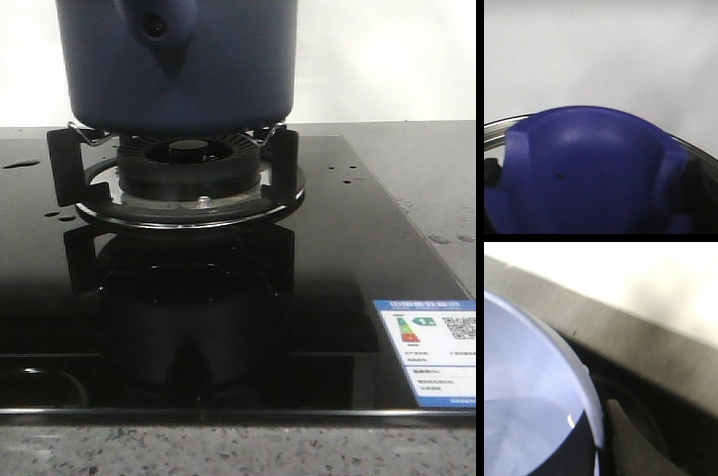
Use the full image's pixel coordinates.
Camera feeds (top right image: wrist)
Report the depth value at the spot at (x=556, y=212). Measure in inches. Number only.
4.2

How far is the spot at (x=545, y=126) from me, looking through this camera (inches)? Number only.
4.6

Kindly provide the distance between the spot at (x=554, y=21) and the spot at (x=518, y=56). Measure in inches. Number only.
2.1

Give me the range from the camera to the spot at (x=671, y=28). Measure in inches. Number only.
15.9

